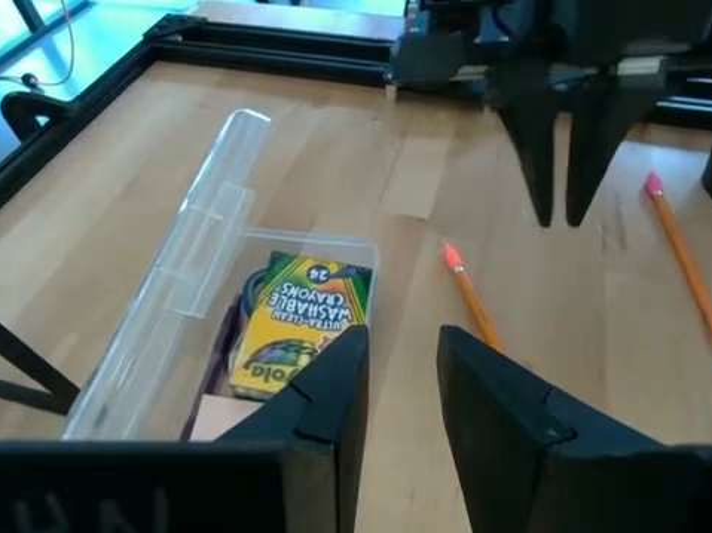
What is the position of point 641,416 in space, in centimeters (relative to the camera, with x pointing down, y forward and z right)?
(9.4, 29.6, 17.8)

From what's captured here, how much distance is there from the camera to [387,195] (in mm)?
432

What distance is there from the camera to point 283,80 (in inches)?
22.10

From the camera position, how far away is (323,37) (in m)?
0.581

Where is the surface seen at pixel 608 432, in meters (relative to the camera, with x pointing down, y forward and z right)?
(0.021, 0.060, 0.032)

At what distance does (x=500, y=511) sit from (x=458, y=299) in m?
0.292

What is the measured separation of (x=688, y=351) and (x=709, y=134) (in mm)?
268

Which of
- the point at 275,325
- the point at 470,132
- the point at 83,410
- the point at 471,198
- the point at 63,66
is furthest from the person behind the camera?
the point at 63,66

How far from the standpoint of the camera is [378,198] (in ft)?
1.409

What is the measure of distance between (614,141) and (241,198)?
0.187m

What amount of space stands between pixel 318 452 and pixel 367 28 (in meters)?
0.630

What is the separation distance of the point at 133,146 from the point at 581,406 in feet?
1.691

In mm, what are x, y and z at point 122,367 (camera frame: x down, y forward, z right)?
(36, 172, -84)

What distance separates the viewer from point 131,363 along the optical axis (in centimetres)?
17.3

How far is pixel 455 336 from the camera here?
0.099 m

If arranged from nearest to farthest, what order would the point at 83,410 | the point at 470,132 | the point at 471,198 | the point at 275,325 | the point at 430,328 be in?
1. the point at 83,410
2. the point at 275,325
3. the point at 430,328
4. the point at 471,198
5. the point at 470,132

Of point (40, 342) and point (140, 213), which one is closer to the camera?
point (40, 342)

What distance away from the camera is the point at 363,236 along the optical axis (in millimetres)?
401

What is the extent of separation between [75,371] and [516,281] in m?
0.323

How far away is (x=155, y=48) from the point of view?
1.928 feet

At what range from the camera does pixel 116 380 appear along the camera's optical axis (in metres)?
0.169

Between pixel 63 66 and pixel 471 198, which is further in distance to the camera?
pixel 63 66
